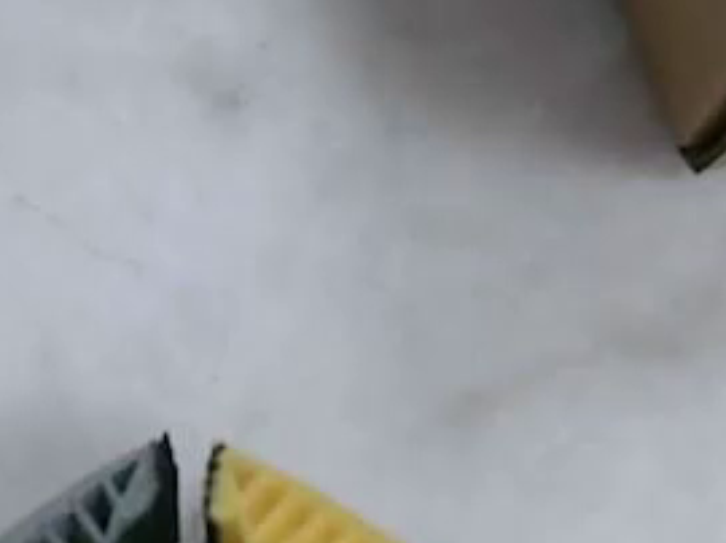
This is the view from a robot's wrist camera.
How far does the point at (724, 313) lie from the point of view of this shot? roughly 168 mm
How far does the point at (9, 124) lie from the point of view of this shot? roughly 174 mm
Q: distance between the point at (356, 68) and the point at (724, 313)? roughly 61 mm
